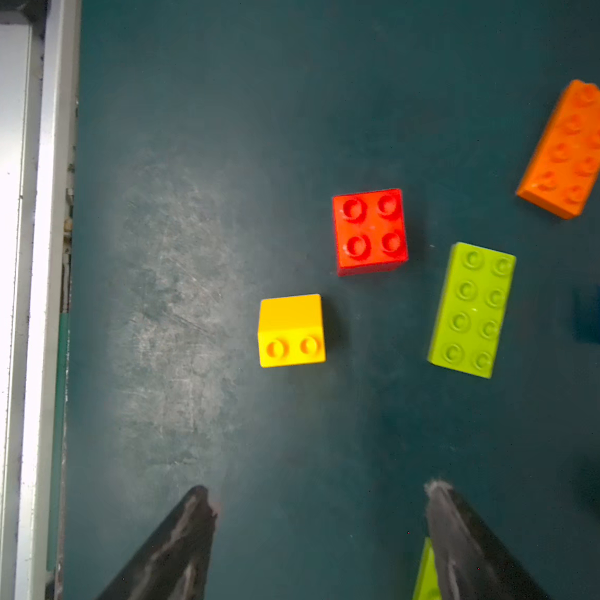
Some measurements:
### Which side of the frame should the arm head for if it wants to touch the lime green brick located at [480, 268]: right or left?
Right

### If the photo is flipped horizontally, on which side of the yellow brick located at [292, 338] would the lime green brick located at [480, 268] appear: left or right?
Left

